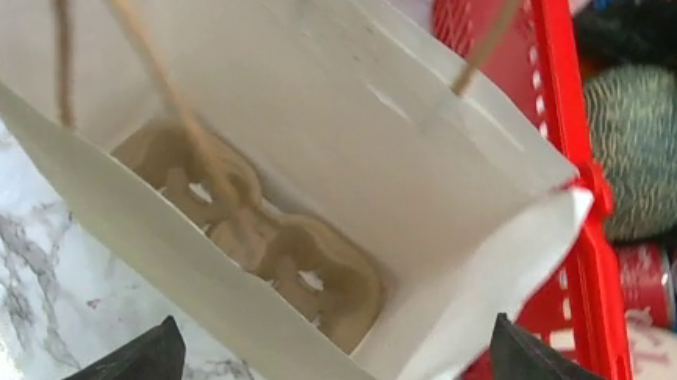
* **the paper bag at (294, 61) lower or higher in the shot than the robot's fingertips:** Higher
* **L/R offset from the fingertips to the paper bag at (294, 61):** Left: 2.5 centimetres
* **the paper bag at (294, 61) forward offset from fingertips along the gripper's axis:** 19.2 centimetres
